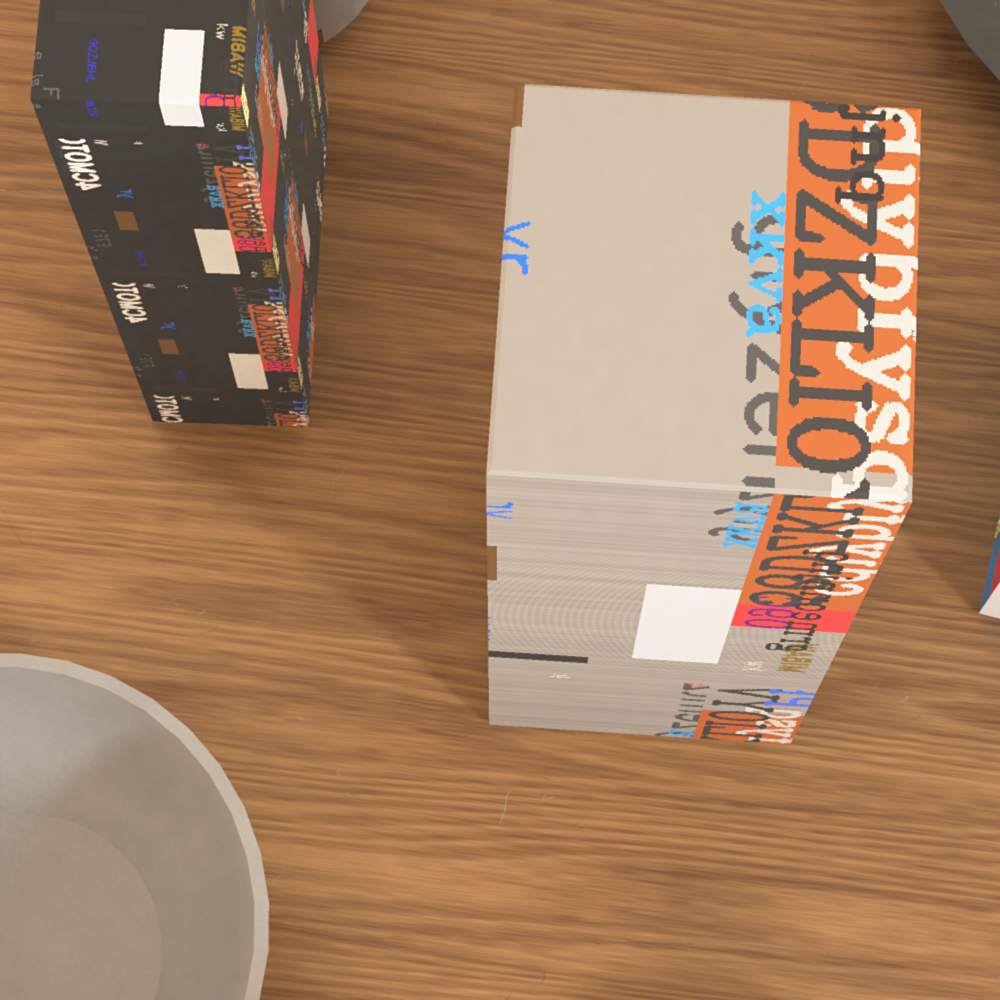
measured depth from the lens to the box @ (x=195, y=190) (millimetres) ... 508
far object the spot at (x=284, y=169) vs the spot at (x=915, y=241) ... spot at (x=284, y=169)
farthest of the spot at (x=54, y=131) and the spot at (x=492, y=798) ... spot at (x=492, y=798)
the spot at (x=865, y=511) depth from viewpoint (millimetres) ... 442
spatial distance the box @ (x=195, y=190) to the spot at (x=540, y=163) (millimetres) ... 85
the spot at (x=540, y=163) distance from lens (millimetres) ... 453
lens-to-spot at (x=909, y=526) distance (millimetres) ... 634
